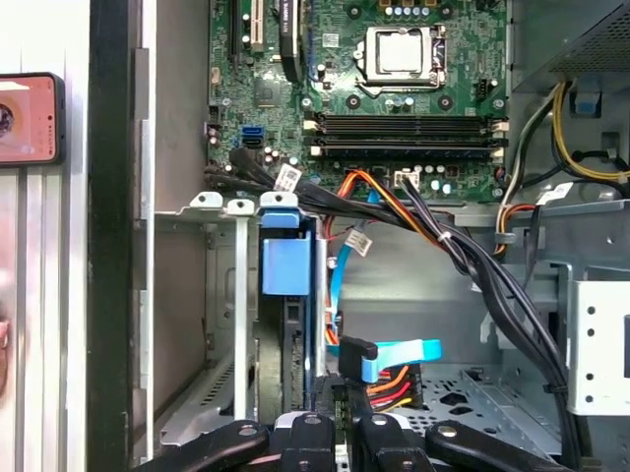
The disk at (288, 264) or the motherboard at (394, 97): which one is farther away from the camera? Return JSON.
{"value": "motherboard"}

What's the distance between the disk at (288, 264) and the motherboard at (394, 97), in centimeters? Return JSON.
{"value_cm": 20.1}

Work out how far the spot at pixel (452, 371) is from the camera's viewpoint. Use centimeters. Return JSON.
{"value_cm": 33.3}

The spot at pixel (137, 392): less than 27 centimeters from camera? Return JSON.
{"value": true}

